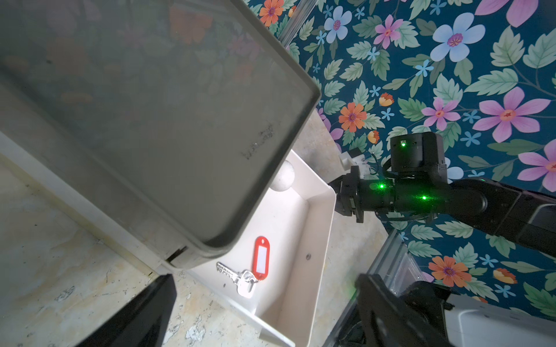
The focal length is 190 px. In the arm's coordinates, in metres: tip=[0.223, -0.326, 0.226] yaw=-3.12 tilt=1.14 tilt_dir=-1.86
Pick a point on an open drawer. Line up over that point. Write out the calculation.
Open drawer: at (301, 216)
Going straight down, the gripper lands at: (267, 284)
Gap right in the image ≈ 0.143 m
Gap up in the image ≈ 0.106 m
Image right, in the arm's axes = (cos(yaw), sin(yaw)) = (cos(-3.12), sin(-3.12)) = (-1.000, -0.022)
Image up, in the arm's axes = (-sin(yaw), cos(yaw)) = (0.022, -1.000)
Move = gap right × image right + gap up × image up = 0.143 × (-1.000, -0.022) + 0.106 × (0.022, -1.000) = (-0.141, -0.109) m
New position = tip + move = (0.223, -0.326) + (-0.141, -0.109) = (0.082, -0.435) m
Distance to move = √((-0.141)² + (-0.109)²) = 0.178 m
Already lined up (within 0.02 m)? 0.178 ≥ 0.02, so no
